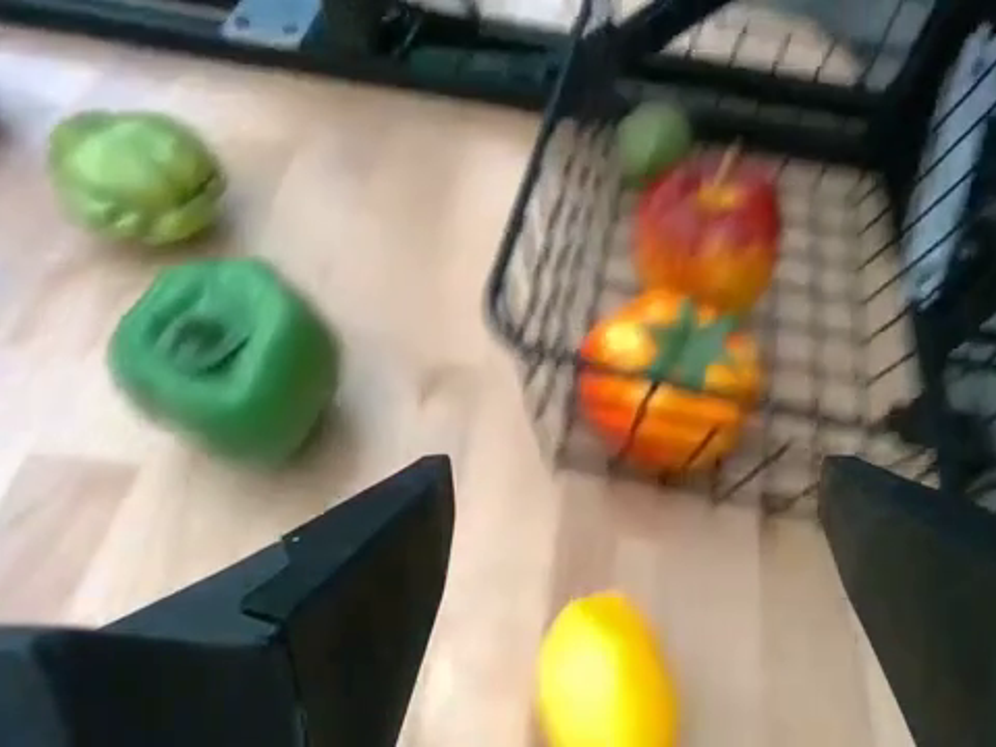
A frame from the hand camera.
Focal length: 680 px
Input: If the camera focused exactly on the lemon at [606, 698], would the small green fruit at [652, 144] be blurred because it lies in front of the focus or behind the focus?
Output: Behind the focus.
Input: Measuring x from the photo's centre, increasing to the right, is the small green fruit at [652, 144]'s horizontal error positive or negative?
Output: Positive.
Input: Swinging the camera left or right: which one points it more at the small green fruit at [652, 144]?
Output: Right.
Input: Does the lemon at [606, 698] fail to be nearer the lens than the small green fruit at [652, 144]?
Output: No.
